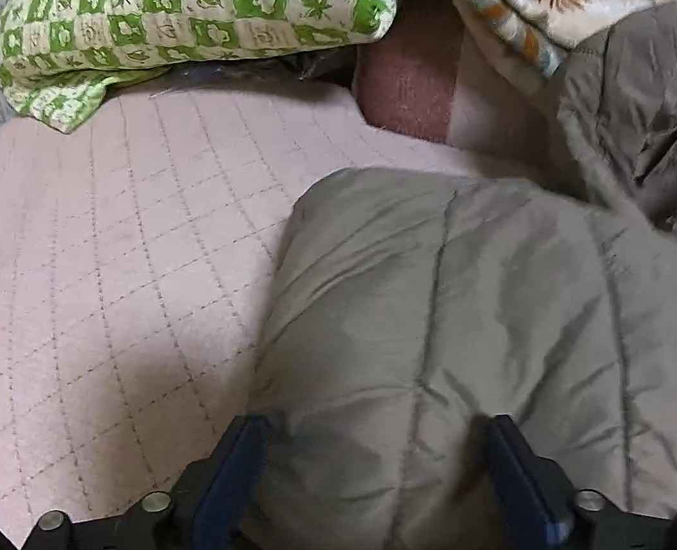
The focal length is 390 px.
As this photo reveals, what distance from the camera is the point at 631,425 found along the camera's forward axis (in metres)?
0.09

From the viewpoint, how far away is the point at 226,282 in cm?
21.1

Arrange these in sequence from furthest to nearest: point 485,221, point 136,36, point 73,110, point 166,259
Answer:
point 73,110, point 136,36, point 166,259, point 485,221

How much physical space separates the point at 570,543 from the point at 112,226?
0.929 feet

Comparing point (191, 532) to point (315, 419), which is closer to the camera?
point (191, 532)

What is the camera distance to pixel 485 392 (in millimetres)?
100

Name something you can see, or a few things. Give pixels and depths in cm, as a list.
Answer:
- pink quilted bed (55, 275): 20.5 cm
- grey-green quilted hooded jacket (503, 307): 12.1 cm

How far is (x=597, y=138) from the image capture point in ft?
0.71

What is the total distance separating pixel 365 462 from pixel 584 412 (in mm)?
64

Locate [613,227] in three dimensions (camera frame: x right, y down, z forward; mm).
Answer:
(126, -25, 150)

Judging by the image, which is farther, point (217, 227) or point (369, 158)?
point (369, 158)

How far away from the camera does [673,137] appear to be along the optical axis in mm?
250

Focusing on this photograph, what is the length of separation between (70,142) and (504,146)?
0.43m

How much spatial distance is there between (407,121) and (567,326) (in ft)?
1.03

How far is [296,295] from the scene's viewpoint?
0.14m

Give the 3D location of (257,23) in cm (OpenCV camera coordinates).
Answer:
(-6.9, -20.5, 26.9)

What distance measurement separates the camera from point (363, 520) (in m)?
0.09

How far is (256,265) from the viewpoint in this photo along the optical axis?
8.74 inches
